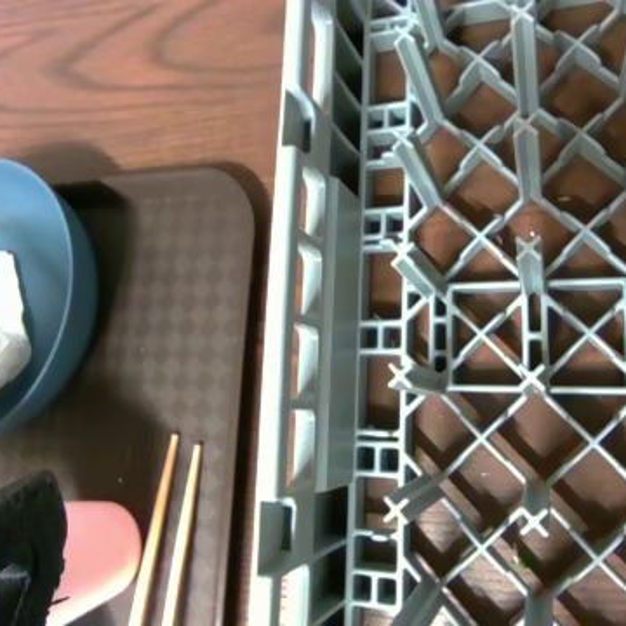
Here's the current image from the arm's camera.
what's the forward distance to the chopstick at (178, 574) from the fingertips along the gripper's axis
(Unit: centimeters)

17.3 cm in the pointing direction.

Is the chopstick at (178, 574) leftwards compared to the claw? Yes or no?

yes

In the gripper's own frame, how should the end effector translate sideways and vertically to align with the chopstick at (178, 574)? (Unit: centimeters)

It's 11.3 cm to the left and 22.0 cm down.

